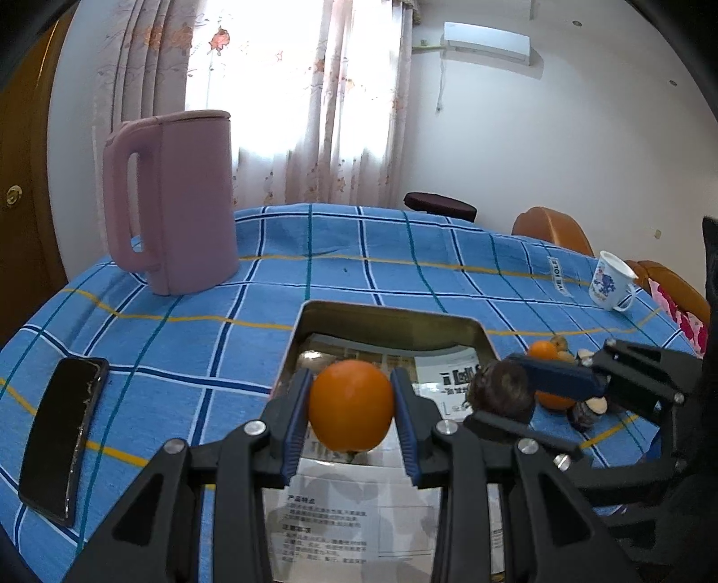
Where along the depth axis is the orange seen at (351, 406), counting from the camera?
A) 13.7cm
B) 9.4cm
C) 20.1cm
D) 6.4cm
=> B
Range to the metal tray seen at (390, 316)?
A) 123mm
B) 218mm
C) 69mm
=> B
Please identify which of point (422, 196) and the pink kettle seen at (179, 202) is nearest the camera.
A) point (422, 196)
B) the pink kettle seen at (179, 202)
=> B
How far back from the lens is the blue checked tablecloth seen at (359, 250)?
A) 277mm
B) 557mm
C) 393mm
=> C
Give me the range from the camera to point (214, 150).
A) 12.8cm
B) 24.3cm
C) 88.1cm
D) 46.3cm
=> B
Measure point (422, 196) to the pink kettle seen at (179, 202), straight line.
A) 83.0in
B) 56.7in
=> A
